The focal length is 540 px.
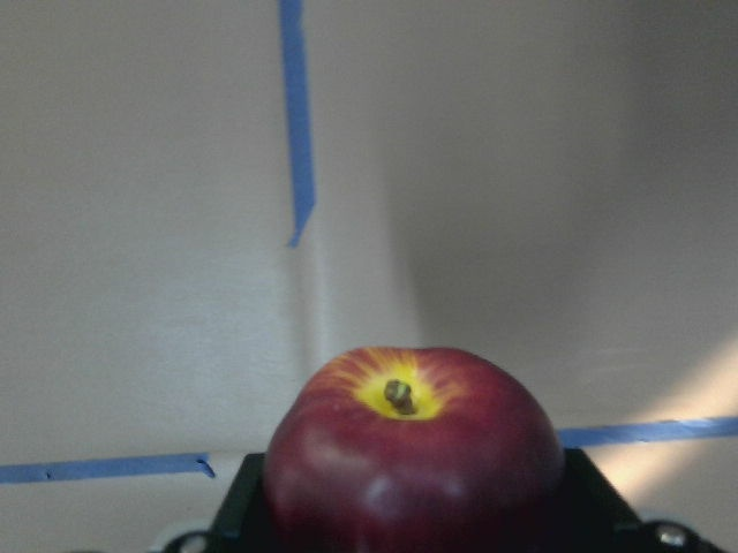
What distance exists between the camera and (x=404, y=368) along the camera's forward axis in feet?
0.497

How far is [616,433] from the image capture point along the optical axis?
0.247m

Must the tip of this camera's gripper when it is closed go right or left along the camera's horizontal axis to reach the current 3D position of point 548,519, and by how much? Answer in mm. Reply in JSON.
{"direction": "right", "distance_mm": 30}

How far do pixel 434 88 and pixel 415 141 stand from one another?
22mm

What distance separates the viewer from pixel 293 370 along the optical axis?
0.246 metres

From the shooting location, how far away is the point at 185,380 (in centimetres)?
24.9

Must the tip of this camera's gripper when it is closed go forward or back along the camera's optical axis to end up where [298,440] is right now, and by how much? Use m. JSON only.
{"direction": "back", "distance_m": 0.028}

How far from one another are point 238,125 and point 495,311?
0.137m

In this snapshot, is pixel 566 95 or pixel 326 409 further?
pixel 566 95

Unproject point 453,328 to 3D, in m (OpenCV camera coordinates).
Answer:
(0.037, 0.023, 0.239)

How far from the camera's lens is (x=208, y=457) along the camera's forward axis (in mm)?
257

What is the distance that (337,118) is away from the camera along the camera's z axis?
0.732 ft

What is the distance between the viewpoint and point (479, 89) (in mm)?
219

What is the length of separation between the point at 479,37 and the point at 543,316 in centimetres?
12.0

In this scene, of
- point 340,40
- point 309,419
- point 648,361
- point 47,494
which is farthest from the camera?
point 47,494

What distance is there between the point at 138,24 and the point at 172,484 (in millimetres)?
208

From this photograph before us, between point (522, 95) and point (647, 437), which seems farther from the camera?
point (647, 437)

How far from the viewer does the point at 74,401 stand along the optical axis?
0.831ft

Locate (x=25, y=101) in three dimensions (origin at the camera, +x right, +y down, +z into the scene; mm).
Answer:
(-147, -74, 227)

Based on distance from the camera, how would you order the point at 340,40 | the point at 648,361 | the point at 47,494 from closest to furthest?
1. the point at 340,40
2. the point at 648,361
3. the point at 47,494

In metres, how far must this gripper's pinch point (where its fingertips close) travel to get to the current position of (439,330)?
0.088

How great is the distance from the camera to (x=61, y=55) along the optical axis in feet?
0.729

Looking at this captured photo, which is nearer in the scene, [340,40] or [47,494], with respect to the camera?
[340,40]

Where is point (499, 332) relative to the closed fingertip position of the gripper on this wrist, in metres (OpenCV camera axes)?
(0.045, -0.033, 0.079)

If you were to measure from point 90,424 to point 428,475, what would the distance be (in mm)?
202

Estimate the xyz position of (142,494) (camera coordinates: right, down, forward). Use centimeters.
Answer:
(-11.2, 10.7, 26.2)

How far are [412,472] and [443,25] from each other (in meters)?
0.174
